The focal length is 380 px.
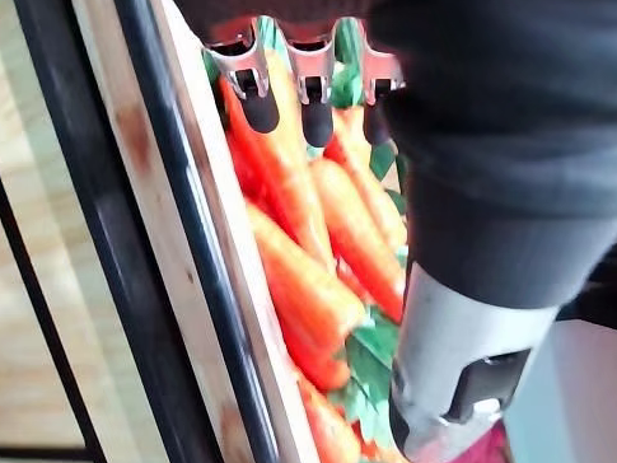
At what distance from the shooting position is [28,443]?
288 millimetres

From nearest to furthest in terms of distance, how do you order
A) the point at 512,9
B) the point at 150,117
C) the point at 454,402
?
the point at 512,9
the point at 454,402
the point at 150,117

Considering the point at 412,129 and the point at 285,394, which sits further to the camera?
the point at 285,394

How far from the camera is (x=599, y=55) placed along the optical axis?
0.041 meters

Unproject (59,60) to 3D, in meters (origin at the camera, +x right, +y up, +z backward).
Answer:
(-0.117, 0.081, -0.201)

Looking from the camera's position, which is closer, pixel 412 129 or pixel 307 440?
pixel 412 129

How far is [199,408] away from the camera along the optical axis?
0.232 m

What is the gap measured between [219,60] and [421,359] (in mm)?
116

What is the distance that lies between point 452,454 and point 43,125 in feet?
0.784

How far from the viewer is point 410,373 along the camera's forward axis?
3.34 inches

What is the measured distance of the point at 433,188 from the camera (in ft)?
0.201

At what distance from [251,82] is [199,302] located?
11.8 cm

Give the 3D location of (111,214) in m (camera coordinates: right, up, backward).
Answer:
(-0.099, 0.009, -0.212)

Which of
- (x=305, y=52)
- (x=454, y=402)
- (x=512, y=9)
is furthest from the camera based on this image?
(x=305, y=52)

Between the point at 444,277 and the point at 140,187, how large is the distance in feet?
0.590

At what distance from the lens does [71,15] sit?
0.199 meters

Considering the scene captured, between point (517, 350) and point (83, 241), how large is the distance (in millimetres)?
226

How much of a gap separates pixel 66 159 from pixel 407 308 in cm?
20.1

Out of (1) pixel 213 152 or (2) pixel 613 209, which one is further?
(1) pixel 213 152

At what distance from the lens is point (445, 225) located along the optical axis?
63mm

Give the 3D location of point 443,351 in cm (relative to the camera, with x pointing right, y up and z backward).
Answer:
(2.7, -2.4, -7.5)

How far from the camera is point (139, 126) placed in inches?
7.81

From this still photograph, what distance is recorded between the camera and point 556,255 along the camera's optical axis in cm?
5.7
